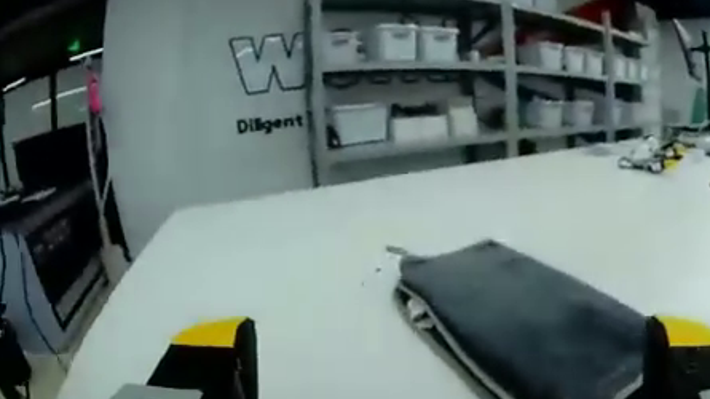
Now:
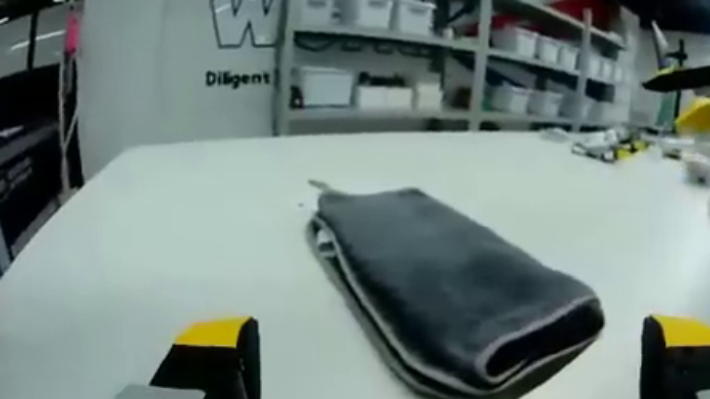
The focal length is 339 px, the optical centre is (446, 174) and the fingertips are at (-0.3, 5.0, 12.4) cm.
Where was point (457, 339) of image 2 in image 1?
out of view
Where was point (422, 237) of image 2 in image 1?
[513, 295]
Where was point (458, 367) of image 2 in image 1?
out of view
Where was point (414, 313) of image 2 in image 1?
[530, 379]
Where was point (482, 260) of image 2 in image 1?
[578, 313]
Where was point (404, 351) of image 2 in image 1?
out of view
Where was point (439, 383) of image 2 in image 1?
out of view
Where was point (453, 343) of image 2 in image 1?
out of view
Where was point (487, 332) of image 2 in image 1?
[605, 389]
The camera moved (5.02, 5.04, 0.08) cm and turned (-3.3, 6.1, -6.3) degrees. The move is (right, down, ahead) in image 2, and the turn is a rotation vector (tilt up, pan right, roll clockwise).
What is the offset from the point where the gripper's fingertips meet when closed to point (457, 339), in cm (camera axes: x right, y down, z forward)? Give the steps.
Same point in image 1: out of view, so can't triangulate
Estimated depth ≈ 21.1 cm
Right of the camera ≈ 0.7 cm
Down from the camera ≈ 11.2 cm
From the fingertips = (right, down, depth) − fingertips = (0.7, 11.2, 21.1) − (-0.3, 5.0, 12.4) = (1.0, 6.2, 8.7) cm
Is that point where the fingertips would close? no
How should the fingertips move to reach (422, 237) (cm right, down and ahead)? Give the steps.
Same point in image 1: (513, 295)
Lens distortion: too large to triangulate
Estimated depth ≈ 36.9 cm
Right of the camera = (x − centre x) × depth / focal length = (422 − 446) × 36.9 / 339 = -2.6 cm
Down from the camera = (y − centre y) × depth / focal length = (237 − 174) × 36.9 / 339 = 6.9 cm
From the fingertips = (right, down, depth) − fingertips = (-2.6, 6.9, 36.9) − (-0.3, 5.0, 12.4) = (-2.3, 1.9, 24.5) cm
Is that point where the fingertips would close? no
